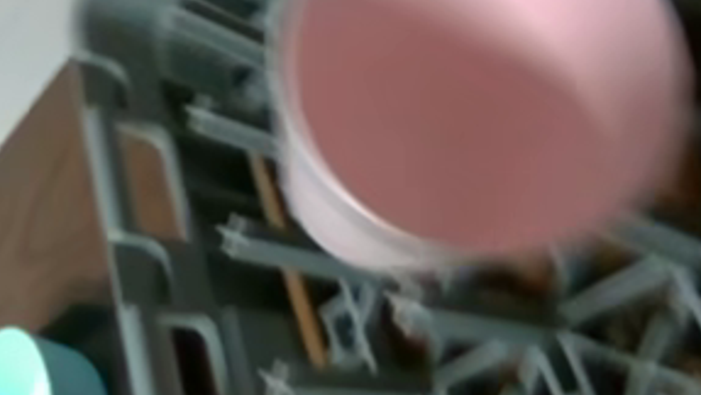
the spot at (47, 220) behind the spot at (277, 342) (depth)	21 centimeters
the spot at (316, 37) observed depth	16 centimeters
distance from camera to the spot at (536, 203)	16 centimeters
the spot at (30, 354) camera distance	45 centimeters
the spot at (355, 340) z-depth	32 centimeters
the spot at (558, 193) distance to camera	16 centimeters
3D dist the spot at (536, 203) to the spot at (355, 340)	18 centimeters
